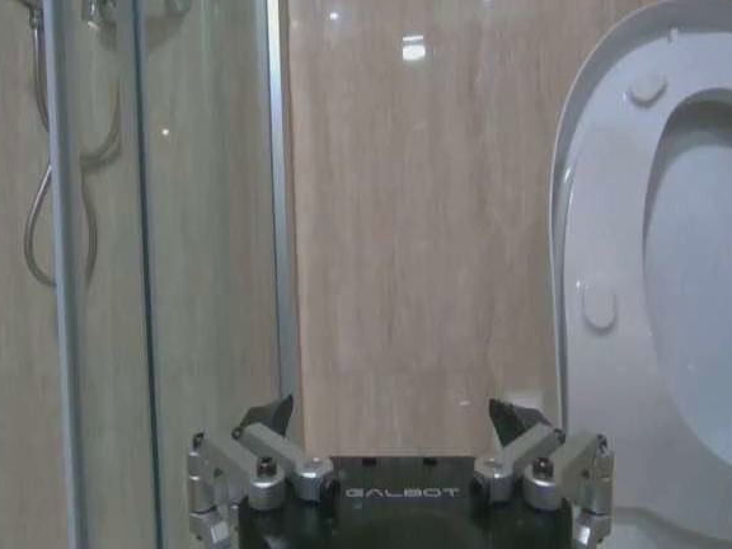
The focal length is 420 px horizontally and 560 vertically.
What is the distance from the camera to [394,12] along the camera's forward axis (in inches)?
31.10

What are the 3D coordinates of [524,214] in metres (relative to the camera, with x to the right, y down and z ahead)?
(0.288, -0.082, 0.747)

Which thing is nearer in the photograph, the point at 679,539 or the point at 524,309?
the point at 679,539

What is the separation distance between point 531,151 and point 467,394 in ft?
1.166

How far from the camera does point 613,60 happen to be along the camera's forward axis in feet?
1.611

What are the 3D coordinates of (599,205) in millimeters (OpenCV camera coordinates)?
(257, -57, 448)

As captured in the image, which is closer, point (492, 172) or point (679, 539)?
point (679, 539)

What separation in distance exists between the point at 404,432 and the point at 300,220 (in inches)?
14.60

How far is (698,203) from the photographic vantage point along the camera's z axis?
0.470 meters

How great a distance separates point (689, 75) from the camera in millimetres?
456

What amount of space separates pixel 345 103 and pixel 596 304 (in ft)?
1.822

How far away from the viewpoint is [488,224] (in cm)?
76.2

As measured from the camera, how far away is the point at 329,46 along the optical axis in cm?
81.8

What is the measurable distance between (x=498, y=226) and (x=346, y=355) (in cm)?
34.2

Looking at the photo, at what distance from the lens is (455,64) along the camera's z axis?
0.772 meters

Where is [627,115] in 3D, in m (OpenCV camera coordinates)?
(0.298, -0.136, 0.463)

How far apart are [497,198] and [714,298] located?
1.187 ft

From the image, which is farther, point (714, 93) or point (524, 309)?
point (524, 309)

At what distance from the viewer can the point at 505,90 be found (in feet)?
2.481

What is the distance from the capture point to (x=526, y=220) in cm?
74.6

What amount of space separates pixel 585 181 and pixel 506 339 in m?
0.338
